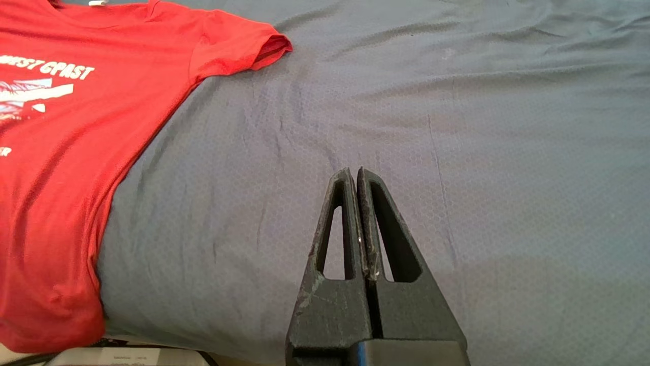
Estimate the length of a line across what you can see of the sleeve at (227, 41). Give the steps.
True size ~ 12.7 cm
Edges: (194, 48), (277, 31)
Apparent size = sqrt((277 - 194)**2 + (48 - 31)**2) = 85 px
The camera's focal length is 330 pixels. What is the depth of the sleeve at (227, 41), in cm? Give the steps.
Distance = focal length * true size / apparent size = 330 * 12.7 / 85 = 49.3 cm
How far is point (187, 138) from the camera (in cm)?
38.5
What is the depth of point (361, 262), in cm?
8.8
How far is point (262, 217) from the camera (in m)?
0.331
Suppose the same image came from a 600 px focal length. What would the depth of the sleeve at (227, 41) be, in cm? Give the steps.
Distance = focal length * true size / apparent size = 600 * 12.7 / 85 = 89.6 cm
